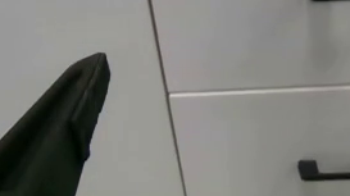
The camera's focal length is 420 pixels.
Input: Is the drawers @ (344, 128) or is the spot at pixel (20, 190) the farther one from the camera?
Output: The drawers @ (344, 128).
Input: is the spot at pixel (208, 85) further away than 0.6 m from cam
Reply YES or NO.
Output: NO.
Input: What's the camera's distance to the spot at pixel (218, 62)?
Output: 37.8 cm.
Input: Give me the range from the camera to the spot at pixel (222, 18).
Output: 34.8 cm.
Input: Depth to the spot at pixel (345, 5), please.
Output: 33.1 cm.
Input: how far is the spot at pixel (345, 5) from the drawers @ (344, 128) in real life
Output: 14.3 cm.
